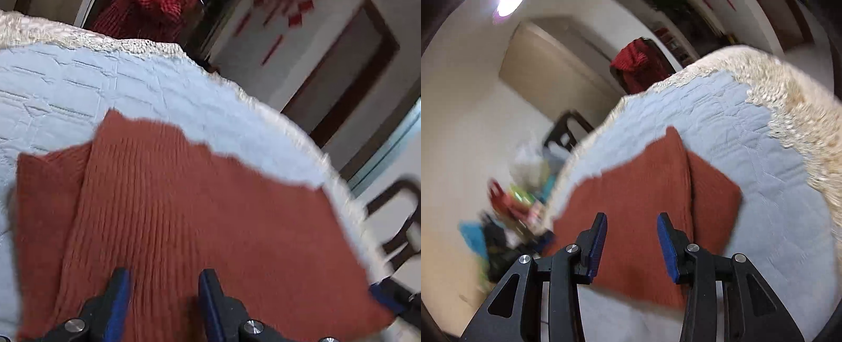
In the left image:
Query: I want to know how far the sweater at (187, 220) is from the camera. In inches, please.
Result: About 6.2 in.
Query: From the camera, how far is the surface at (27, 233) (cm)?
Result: About 9.8 cm.
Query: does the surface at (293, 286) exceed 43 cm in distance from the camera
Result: No.
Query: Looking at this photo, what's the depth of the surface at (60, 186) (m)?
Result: About 0.124 m.
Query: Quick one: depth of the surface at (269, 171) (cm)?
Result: About 33.0 cm.
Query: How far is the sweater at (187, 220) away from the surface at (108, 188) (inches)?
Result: About 2.0 in.
